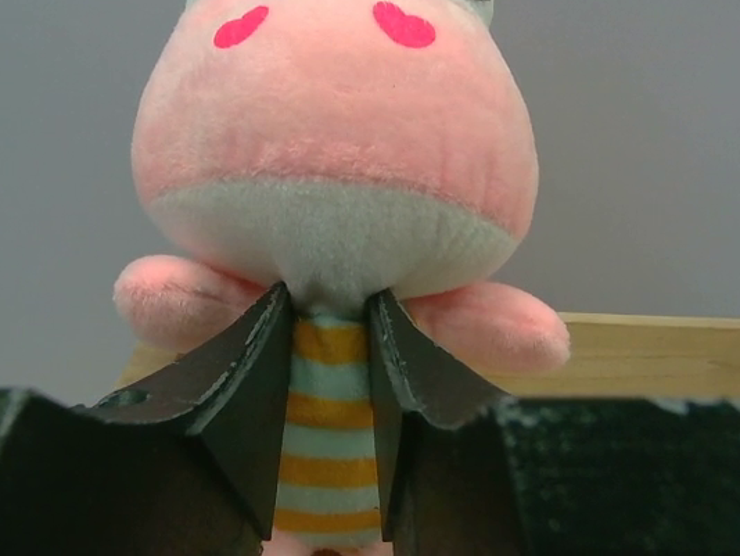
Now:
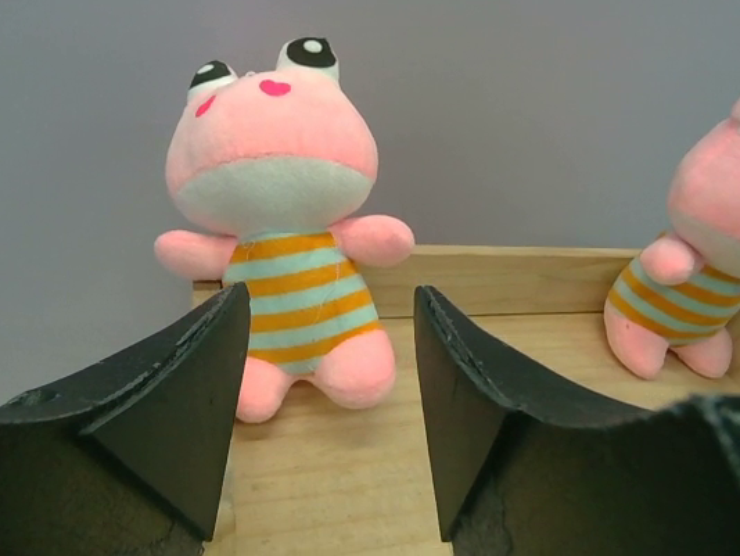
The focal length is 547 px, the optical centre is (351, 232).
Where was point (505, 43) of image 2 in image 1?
[598, 52]
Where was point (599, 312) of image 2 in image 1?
out of view
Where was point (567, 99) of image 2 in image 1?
[694, 125]
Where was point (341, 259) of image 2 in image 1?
hidden
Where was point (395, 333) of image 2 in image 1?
hidden
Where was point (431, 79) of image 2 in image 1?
hidden
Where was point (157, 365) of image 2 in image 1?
on the gripper
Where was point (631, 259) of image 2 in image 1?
out of view
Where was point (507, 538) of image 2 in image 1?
on the gripper
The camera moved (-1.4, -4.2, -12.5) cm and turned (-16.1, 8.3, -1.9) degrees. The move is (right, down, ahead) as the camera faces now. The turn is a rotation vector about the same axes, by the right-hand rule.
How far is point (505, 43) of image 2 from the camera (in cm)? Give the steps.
Match in image 1: (598, 52)
Lens distortion: small
Without the rotation = (598, 52) rotated by (16.1, -8.3, 1.9) degrees = (544, -116)
Shift in y = -116 − 43 = -159 px
Pixels from centre = -116 − 232 = -348 px
Depth = (focal length × move down − pixels from centre × move ahead) / shift = (547 × (-4.2) − (-348) × (-12.5)) / (-159) = (-2297.4 − 4350) / (-159) = -6647.4 / (-159) = 41.8 cm
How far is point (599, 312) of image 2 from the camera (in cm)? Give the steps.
Match in image 1: out of view, so can't triangulate
Estimated depth ≈ 43.5 cm
